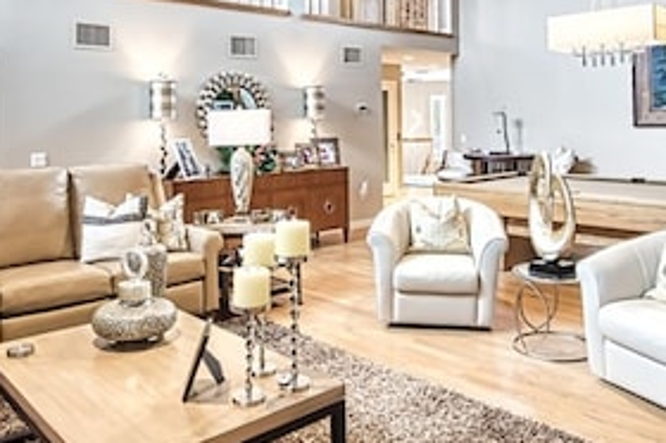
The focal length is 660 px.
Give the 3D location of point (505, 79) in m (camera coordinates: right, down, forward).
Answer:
(2.21, -1.82, 8.09)

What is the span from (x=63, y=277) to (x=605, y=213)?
3.30m

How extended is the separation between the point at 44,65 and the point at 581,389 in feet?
14.7

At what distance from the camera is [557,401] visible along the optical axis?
3159mm

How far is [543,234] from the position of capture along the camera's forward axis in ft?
12.3

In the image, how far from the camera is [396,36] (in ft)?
25.3

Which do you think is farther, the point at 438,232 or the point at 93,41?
the point at 93,41

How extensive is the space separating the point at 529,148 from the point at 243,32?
3.82m

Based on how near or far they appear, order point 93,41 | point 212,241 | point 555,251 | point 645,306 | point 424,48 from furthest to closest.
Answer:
point 424,48
point 93,41
point 212,241
point 555,251
point 645,306

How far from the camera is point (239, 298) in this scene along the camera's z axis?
2244mm

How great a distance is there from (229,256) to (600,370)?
2615mm

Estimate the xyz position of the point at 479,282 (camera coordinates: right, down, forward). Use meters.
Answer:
(0.89, 0.34, 4.02)

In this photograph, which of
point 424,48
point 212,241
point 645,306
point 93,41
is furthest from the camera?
point 424,48

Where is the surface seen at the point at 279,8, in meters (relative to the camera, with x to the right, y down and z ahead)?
(-0.54, -2.22, 6.60)

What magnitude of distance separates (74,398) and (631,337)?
90.5 inches

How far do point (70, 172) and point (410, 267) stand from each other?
226 cm

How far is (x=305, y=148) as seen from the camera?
6908 mm

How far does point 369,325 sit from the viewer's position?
4.32 metres

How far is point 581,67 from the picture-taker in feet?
24.1

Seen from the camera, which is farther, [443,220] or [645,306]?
[443,220]

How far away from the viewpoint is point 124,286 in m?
2.85

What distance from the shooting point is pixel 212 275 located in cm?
437
